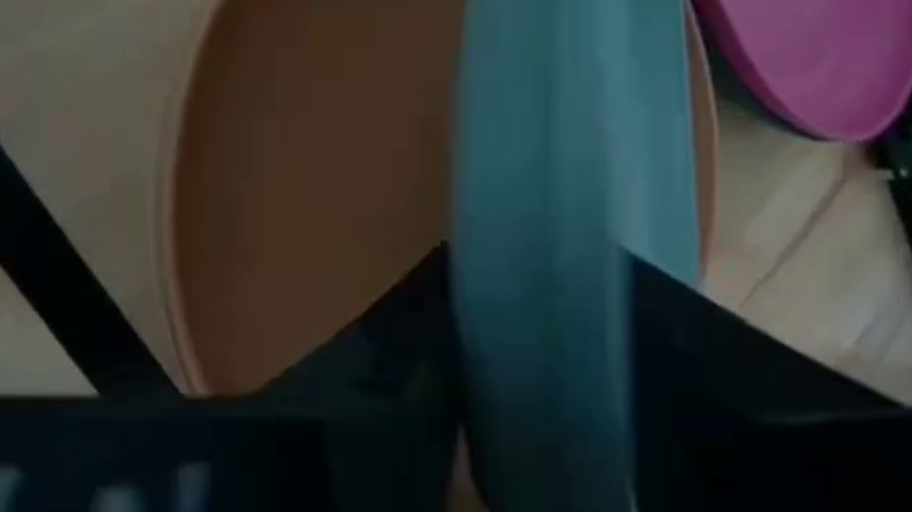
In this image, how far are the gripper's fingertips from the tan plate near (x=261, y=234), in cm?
roughly 6.4 cm

